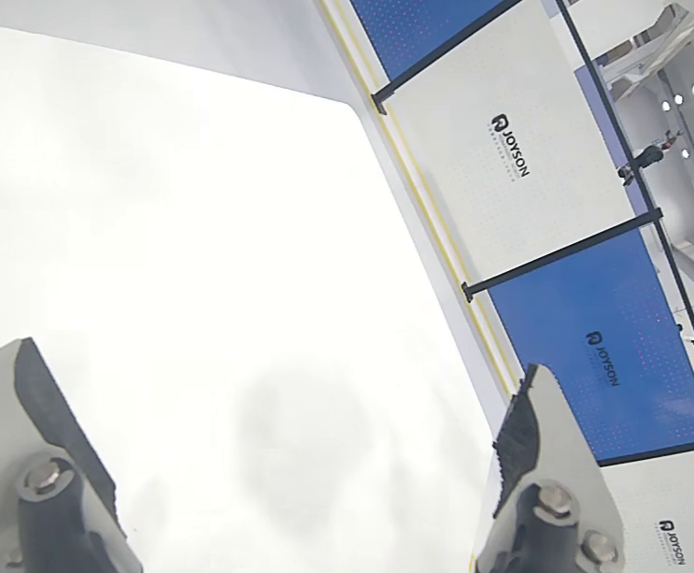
The depth of the spot at pixel x=685, y=102 exceeds that of the spot at pixel x=469, y=416 by 4.5 metres.
The spot at pixel x=469, y=121 lies at roughly 3.0 metres from the camera.
The 3D distance between the spot at pixel x=460, y=79 and the spot at pixel x=262, y=367 comes to 3.1 metres.
From the viewpoint of this photo, the spot at pixel x=460, y=79 is 3.0 metres away.
The distance from the camera to the spot at pixel x=262, y=367 is 0.3 metres.
Relative to the camera, the spot at pixel x=237, y=129 sits at a depth of 0.4 metres.
The distance from the camera to the spot at pixel x=692, y=193 is 5.4 metres.
The spot at pixel x=237, y=129 and the spot at pixel x=692, y=193 are 6.4 metres apart.
